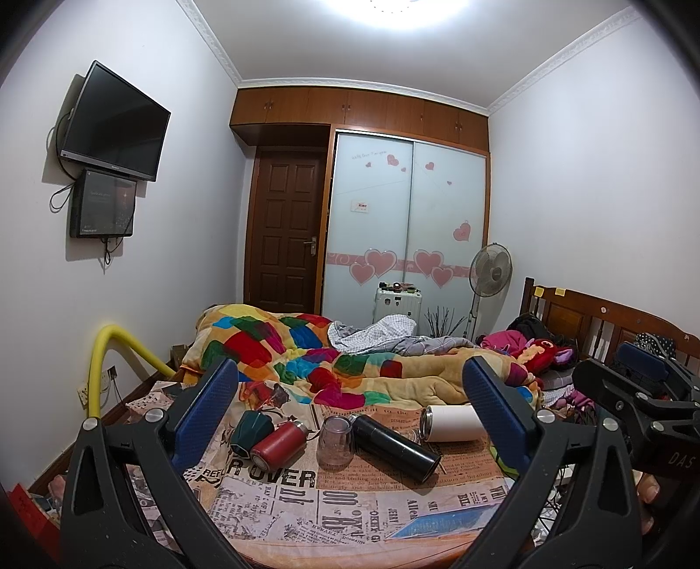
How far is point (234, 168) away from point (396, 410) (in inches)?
107.20

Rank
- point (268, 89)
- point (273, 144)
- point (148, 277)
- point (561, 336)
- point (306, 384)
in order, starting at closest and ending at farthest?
point (306, 384)
point (561, 336)
point (148, 277)
point (268, 89)
point (273, 144)

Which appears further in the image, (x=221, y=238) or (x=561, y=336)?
(x=221, y=238)

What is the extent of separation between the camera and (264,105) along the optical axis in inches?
82.19

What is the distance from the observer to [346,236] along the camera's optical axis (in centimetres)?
235.4

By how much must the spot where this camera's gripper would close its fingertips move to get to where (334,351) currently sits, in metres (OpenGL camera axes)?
(-0.066, -0.248, -0.942)

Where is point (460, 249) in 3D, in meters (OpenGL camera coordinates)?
(1.030, 0.308, -2.368)

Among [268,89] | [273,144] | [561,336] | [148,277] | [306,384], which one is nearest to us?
[306,384]

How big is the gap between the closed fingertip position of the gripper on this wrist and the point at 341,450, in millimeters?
404

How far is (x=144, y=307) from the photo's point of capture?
127.0cm

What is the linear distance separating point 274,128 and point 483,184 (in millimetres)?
2115

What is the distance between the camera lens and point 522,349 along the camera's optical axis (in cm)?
117.5

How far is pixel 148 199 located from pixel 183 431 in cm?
171.2

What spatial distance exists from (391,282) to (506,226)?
3.817 ft

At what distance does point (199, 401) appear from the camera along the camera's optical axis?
78 millimetres

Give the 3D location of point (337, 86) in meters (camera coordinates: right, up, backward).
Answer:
(-0.124, 1.859, -2.057)

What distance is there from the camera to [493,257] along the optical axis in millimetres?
1856

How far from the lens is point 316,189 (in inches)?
112.69

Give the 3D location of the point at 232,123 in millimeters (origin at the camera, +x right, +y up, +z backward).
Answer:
(-1143, 1539, -2102)

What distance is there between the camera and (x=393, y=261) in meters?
2.384

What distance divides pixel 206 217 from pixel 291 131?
1172 mm

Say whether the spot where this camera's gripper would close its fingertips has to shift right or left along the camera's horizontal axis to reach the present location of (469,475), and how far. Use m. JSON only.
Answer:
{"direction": "right", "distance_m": 0.231}

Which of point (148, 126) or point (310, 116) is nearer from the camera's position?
point (148, 126)

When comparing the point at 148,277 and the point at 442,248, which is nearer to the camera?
the point at 148,277

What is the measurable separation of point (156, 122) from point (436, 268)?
2444mm

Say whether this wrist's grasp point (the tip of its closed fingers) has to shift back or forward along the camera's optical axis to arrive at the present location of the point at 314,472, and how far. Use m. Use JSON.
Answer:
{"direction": "forward", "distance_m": 0.272}

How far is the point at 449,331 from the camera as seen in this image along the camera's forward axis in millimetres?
2402
